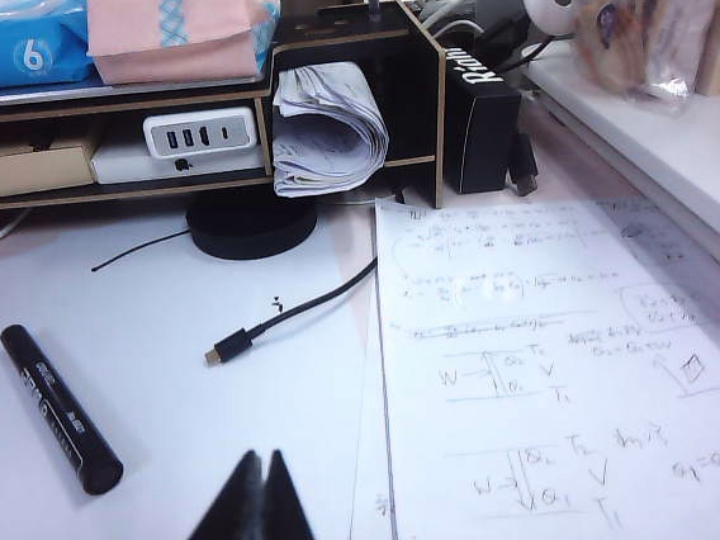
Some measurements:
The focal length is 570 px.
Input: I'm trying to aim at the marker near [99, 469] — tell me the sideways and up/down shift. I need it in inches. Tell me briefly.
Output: About 3.6 inches left and 5.5 inches down.
